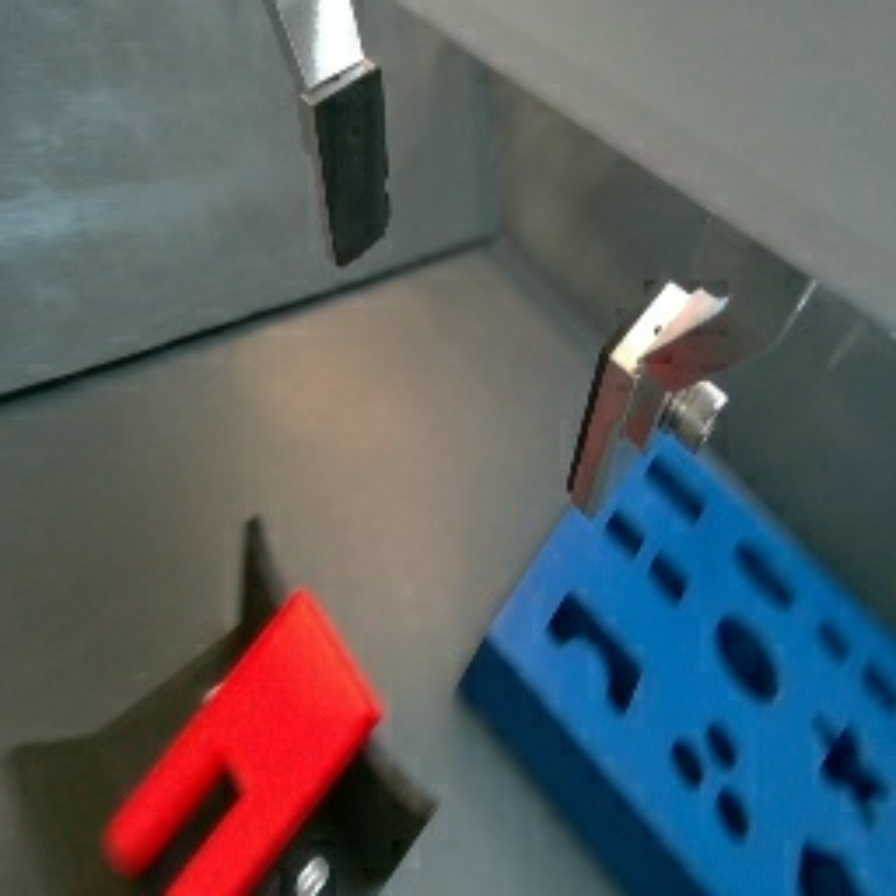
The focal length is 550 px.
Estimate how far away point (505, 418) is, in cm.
45.2
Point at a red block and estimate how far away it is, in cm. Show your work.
Location: (288, 719)
Endpoints: (196, 719), (311, 811)
Apparent size = √((311 − 196)² + (811 − 719)²) = 147 px
Real size ≈ 5.4 cm
Distance = focal length × real size / apparent size = 550 × 5.4 / 147 = 20.2 cm
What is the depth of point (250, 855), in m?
0.20
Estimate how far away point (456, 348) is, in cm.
48.1
